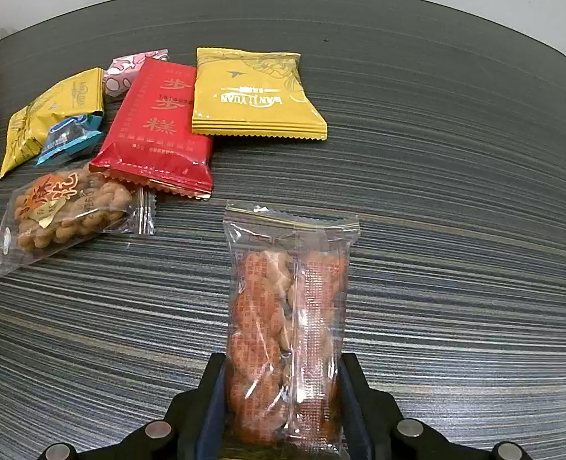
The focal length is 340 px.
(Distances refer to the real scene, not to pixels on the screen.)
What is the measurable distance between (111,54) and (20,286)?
23.3 cm

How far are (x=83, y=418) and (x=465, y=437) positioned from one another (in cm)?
15.4

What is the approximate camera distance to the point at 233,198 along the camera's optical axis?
0.538 ft

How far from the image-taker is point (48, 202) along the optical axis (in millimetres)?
140

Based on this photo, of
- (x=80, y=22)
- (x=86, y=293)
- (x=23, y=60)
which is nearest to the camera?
(x=86, y=293)

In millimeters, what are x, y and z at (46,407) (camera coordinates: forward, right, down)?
(108, -103, 72)

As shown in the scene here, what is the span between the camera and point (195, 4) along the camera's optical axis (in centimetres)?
32.3

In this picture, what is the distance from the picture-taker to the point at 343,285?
11.5 cm

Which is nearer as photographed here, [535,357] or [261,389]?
[261,389]

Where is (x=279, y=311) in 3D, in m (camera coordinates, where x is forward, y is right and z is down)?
(0.106, -0.001, 0.025)

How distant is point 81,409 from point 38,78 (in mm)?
324

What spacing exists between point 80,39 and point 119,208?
12.27 inches

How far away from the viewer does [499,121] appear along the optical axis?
20.7cm

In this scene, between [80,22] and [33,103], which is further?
[80,22]

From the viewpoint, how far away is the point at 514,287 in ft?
0.452

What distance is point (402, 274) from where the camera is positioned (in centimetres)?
14.2

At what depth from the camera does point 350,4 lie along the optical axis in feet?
1.030
